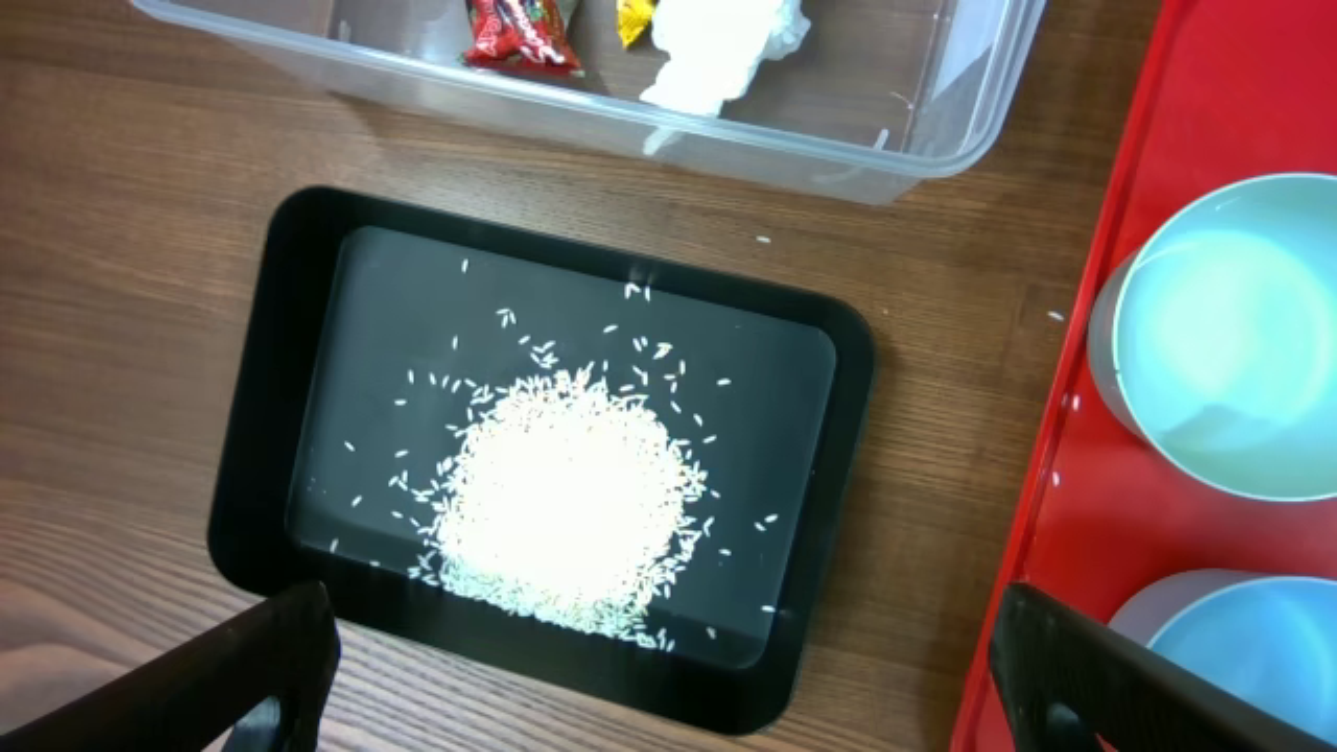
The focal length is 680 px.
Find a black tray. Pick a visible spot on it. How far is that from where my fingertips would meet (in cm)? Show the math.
Where the fingertips would meet: at (662, 618), depth ≈ 9.5 cm
Black tray: at (249, 418), depth ≈ 31.4 cm
Forward = object depth − fingertip depth = 31.4 − 9.5 = 21.9 cm
Right of the fingertips ≈ -19.4 cm
Down from the fingertips ≈ -1.5 cm
Straight-line distance = √(forward² + right² + down²) = √(21.9² + (-19.4)² + (-1.5)²) = 29.3 cm
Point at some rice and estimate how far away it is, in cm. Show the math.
Pixel: (565, 491)
Opposite edges: (538, 617), (603, 384)
Apparent size = √((603 − 538)² + (617 − 384)²) = 242 px
Physical size ≈ 11.6 cm
Distance = focal length × physical size ÷ apparent size = 680 × 11.6 ÷ 242 = 32.6 cm
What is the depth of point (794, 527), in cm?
31.2
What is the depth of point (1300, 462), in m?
0.265
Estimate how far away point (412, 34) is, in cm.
33.1
